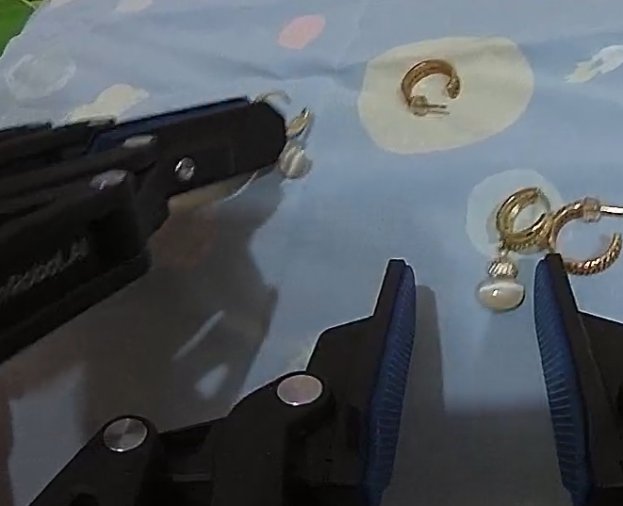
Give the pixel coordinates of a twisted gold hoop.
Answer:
[592,242]

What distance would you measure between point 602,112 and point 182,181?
0.108 meters

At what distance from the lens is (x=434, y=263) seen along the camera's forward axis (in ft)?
0.451

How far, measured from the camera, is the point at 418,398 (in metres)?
0.124

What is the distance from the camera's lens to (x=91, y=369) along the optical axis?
0.167m

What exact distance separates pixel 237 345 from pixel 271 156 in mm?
51

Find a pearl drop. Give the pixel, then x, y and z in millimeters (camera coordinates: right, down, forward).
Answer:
(516, 233), at (48, -4, 130)

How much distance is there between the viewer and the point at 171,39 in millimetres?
243

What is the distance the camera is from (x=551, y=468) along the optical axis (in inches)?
4.09

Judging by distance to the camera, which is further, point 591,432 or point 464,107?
point 464,107

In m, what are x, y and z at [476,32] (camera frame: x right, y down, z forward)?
(0.051, -0.069, 0.169)

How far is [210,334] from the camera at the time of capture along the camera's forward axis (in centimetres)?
15.5

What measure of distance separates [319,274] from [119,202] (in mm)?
62

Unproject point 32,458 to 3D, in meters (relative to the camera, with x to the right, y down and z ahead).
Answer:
(-0.091, 0.067, 0.161)

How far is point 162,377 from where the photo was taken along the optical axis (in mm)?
155

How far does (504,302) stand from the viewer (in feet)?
0.408

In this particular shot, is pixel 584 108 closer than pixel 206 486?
No

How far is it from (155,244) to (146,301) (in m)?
0.019

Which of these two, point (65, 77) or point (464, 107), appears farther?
point (65, 77)
